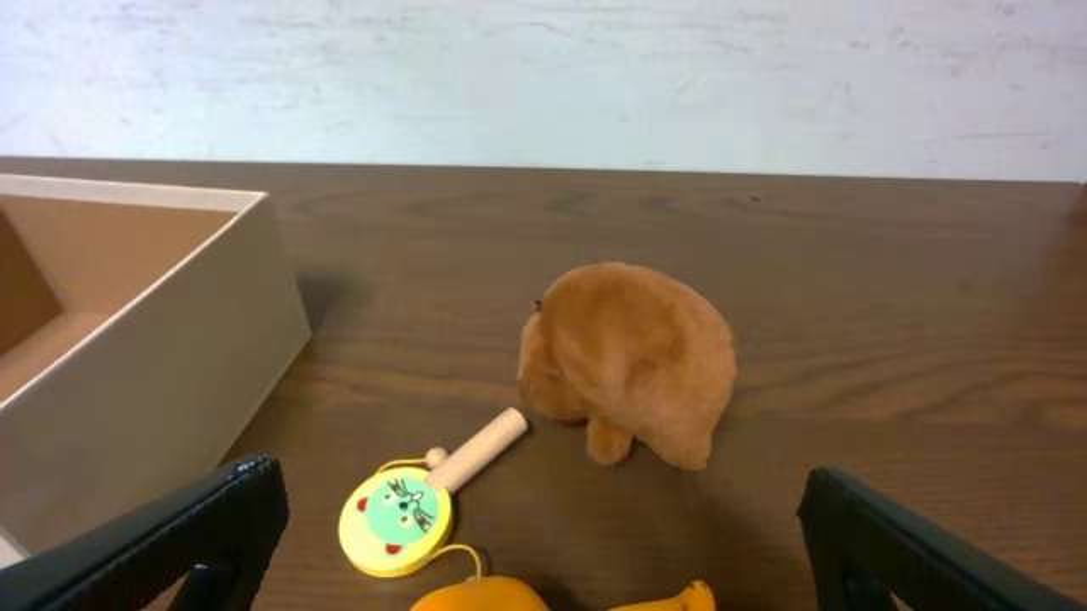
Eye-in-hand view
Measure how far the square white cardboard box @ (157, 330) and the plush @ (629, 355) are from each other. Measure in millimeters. Around 204 mm.
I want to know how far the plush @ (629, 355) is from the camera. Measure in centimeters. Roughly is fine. It's roughly 25 cm from the lens.
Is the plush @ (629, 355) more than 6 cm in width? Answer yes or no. yes
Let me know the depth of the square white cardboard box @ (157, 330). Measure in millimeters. Roughly 234 mm from the viewpoint.
